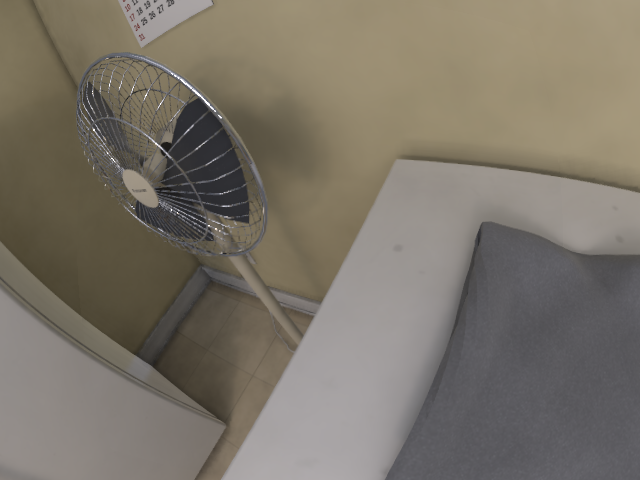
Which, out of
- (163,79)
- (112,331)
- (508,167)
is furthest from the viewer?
(112,331)

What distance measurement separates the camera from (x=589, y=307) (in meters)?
0.22

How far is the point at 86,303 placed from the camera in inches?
42.21

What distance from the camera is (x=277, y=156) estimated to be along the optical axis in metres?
0.71

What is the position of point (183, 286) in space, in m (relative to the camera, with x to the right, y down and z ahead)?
(-0.740, 0.252, 1.553)

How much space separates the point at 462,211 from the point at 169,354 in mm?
1553

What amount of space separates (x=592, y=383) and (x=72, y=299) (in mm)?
1552

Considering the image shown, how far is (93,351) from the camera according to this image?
2.084ft

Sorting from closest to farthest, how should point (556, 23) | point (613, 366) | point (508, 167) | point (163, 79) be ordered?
1. point (613, 366)
2. point (556, 23)
3. point (508, 167)
4. point (163, 79)

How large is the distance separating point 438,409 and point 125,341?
153.3 cm

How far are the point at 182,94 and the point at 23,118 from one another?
29.86 inches

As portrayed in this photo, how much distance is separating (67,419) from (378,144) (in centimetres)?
98.1

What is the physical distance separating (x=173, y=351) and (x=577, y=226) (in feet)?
5.50

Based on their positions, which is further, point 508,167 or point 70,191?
point 70,191

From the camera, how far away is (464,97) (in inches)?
16.18

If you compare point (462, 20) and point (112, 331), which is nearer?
point (462, 20)

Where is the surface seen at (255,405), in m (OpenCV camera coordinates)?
(-0.263, 0.675, 1.120)

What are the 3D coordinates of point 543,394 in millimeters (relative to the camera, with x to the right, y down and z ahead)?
(194, 134, 196)

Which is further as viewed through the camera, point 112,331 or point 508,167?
point 112,331

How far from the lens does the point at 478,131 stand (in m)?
0.44

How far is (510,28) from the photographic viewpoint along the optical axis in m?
0.29

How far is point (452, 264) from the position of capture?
341 millimetres

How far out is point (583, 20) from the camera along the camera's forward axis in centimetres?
22.3
